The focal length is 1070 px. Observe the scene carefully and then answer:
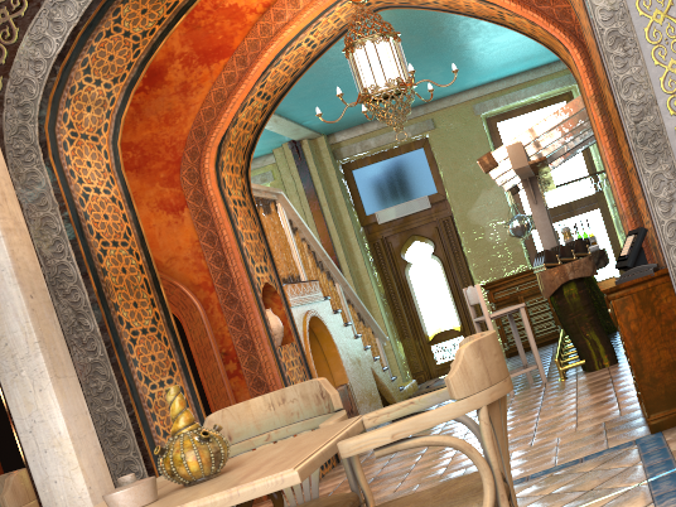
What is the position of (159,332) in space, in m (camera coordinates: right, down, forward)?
(-1.21, 0.57, 8.37)

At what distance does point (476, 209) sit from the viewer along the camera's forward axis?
18.0m

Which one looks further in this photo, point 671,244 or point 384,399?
point 384,399

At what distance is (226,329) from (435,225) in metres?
8.16

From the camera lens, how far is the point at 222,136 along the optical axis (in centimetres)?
1086

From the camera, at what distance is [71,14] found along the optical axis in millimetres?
7524

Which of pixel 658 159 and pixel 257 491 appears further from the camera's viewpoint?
pixel 658 159

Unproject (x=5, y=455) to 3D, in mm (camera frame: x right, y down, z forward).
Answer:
(-3180, 2059, 12093)

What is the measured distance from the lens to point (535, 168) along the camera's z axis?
11618 millimetres

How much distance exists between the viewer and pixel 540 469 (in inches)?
282

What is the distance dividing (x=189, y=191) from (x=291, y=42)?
1691 millimetres

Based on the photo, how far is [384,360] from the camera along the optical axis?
16.0 m

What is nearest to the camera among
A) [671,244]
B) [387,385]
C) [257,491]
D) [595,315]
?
[257,491]

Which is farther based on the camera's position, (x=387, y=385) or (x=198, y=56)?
(x=387, y=385)

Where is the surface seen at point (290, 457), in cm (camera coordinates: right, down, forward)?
(-13, 66, 361)

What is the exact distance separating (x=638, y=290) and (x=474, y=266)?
36.4 feet

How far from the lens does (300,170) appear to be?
18.0 metres

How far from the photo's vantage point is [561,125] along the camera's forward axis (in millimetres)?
12576

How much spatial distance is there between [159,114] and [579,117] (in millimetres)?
4694

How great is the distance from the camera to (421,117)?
18.2 m

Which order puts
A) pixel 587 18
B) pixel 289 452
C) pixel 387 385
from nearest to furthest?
1. pixel 289 452
2. pixel 587 18
3. pixel 387 385

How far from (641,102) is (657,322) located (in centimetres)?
146

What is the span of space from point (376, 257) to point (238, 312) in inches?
312
